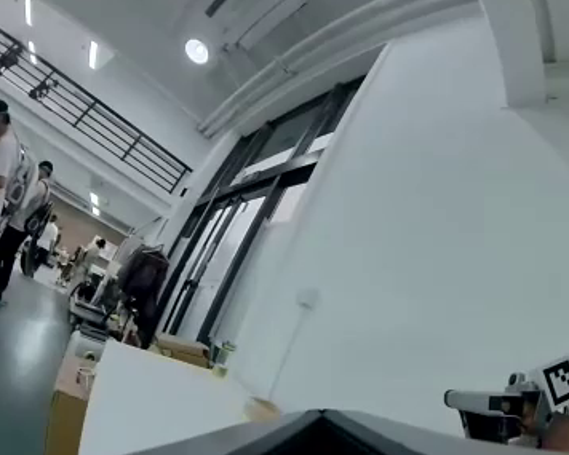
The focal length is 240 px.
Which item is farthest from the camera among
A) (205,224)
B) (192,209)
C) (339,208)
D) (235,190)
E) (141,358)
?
(192,209)

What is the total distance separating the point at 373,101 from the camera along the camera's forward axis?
1869mm

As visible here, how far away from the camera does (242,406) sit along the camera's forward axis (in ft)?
2.309

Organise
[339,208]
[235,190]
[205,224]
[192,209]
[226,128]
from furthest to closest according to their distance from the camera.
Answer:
[226,128] > [192,209] > [205,224] > [235,190] > [339,208]

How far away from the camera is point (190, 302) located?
276.1 centimetres

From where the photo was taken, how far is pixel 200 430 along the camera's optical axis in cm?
46.4

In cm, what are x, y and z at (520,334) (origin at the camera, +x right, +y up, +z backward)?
(64.8, -25.7, -42.5)

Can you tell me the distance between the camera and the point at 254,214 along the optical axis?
9.387 feet

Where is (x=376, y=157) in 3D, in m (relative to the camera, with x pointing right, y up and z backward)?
(0.516, 0.428, -1.367)

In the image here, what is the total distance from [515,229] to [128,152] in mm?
6742

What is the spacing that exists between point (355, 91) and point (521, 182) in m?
3.257

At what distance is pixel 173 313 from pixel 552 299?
3373mm

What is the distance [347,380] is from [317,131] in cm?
303.1

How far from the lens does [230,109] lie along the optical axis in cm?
554.0

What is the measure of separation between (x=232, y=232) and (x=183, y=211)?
235.6 cm

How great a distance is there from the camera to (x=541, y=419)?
119mm

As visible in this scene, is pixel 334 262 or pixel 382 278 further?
pixel 334 262

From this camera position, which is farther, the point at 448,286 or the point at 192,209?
the point at 192,209

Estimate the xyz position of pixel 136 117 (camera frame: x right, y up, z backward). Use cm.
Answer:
(-358.6, 280.2, -565.0)

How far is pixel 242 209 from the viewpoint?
3212 millimetres

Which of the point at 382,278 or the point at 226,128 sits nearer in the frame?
the point at 382,278

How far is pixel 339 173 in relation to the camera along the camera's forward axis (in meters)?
1.513

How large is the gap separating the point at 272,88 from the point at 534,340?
525.7 centimetres
